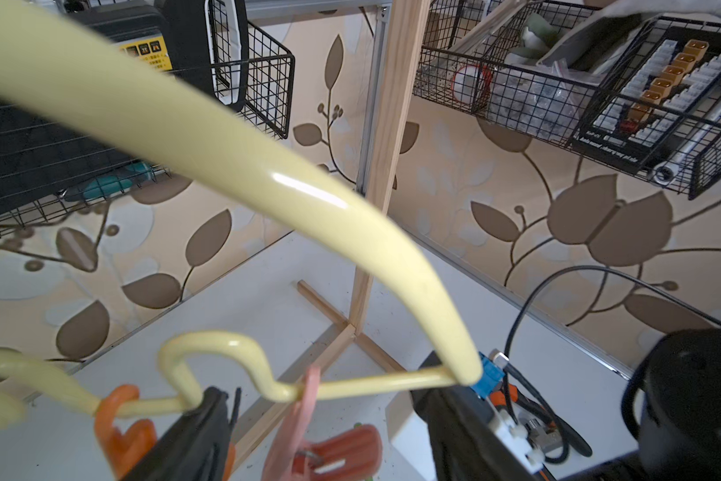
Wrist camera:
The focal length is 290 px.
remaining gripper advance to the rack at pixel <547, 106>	298 mm
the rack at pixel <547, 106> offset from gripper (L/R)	right by 247 mm
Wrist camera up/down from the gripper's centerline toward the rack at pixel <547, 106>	up
